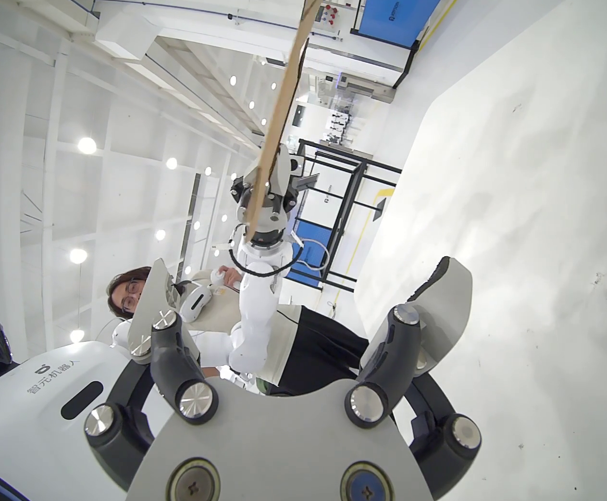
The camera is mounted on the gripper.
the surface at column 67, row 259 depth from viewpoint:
280.8 centimetres.
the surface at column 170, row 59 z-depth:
319.6 centimetres.
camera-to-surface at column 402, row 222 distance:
57.4 centimetres.
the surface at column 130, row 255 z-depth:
375.1 centimetres.
